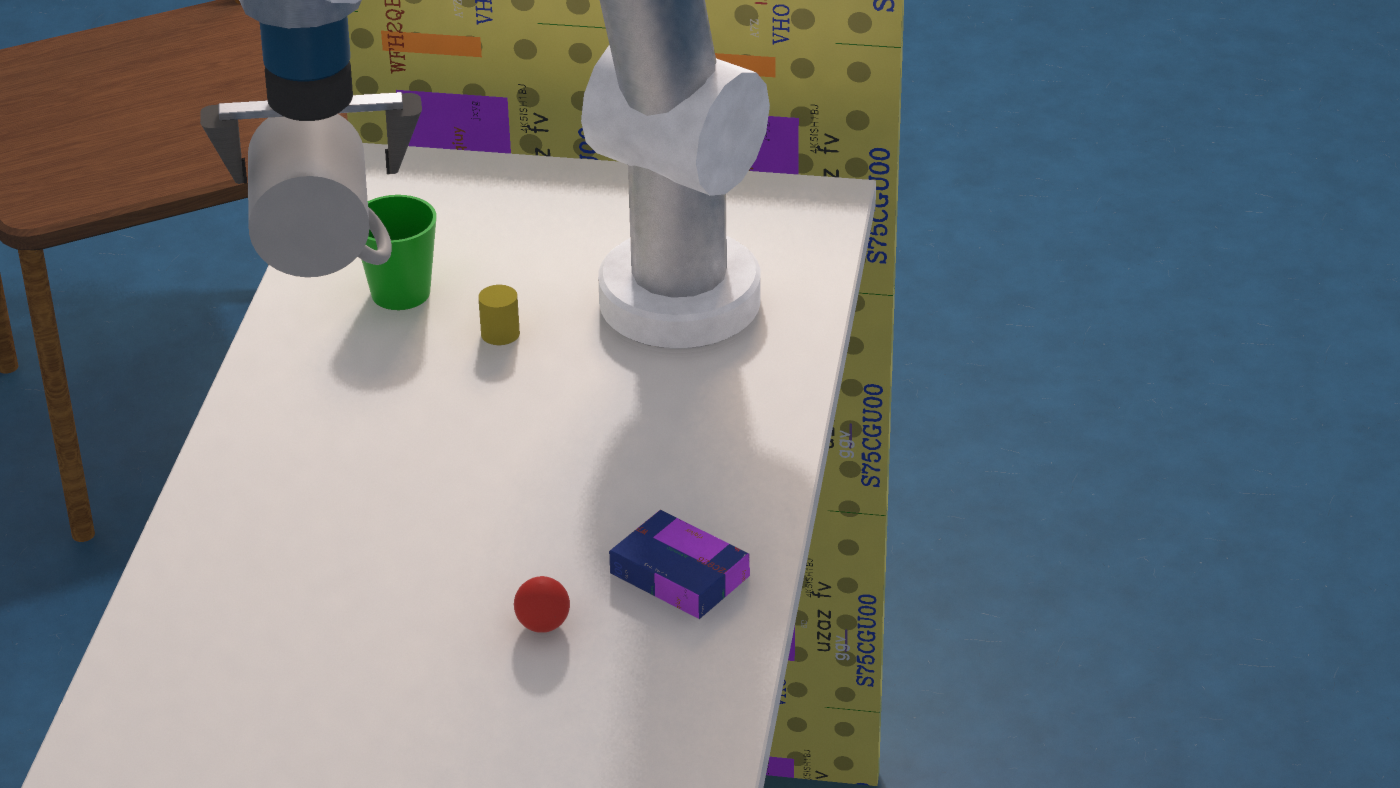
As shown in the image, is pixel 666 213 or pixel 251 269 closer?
pixel 666 213

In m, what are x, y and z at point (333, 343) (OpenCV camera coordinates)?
(-0.306, -0.042, 2.438)

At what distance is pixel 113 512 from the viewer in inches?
142.57

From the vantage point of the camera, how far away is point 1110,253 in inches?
158.93

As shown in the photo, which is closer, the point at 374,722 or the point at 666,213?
the point at 374,722

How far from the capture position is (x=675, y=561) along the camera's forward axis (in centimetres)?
217.4

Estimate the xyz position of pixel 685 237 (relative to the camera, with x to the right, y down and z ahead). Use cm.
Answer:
(-1.2, -12.8, 238.8)

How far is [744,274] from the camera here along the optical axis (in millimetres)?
2448

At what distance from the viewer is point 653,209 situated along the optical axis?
2376mm

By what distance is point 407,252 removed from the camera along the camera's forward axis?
95.68 inches

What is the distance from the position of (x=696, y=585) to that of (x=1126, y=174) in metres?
2.180

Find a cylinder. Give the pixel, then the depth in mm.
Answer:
[499, 314], 2413 mm

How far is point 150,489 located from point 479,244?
123.7cm

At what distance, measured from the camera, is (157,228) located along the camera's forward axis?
4119 mm

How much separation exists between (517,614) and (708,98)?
447 millimetres

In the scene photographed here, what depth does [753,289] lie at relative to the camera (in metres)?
2.435

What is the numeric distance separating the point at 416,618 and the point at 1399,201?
234.3 cm

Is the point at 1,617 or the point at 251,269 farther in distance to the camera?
the point at 251,269

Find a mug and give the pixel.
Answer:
(311, 197)
